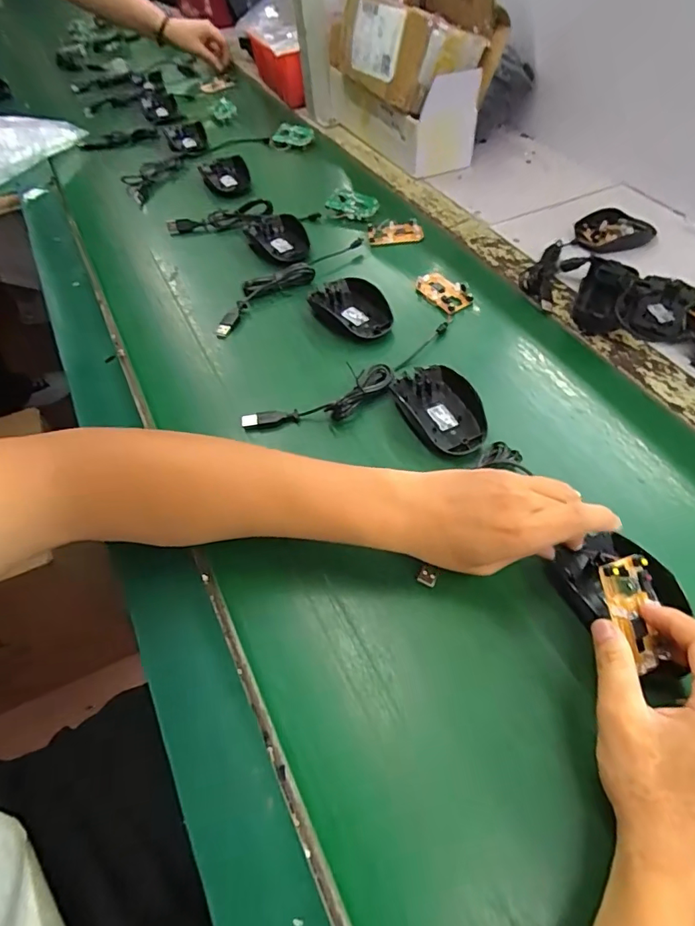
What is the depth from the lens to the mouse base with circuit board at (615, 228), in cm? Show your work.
Edges: (573, 241), (656, 231)
Real size across the view: about 10.3 cm
Size in pixels = sqrt((656 - 573)^2 + (241 - 231)^2) = 84 px
Focal length: about 500 px
Depth = focal length * real size / size in pixels = 500 * 10.3 / 84 = 61.3 cm
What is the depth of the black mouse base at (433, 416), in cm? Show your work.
Edges: (414, 368), (473, 452)
Real size across the view: about 9.0 cm
Size in pixels = sqrt((473 - 414)^2 + (452 - 368)^2) = 103 px
Depth = focal length * real size / size in pixels = 500 * 9.0 / 103 = 43.7 cm
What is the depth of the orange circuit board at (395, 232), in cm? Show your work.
Edges: (366, 235), (423, 230)
Real size across the view: about 7.0 cm
Size in pixels = sqrt((423 - 366)^2 + (235 - 230)^2) = 57 px
Depth = focal length * real size / size in pixels = 500 * 7.0 / 57 = 61.4 cm
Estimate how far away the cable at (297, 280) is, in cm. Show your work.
Edges: (215, 334), (361, 237)
Real size across the view: about 19.8 cm
Size in pixels = sqrt((361 - 215)^2 + (334 - 237)^2) = 175 px
Depth = focal length * real size / size in pixels = 500 * 19.8 / 175 = 56.6 cm
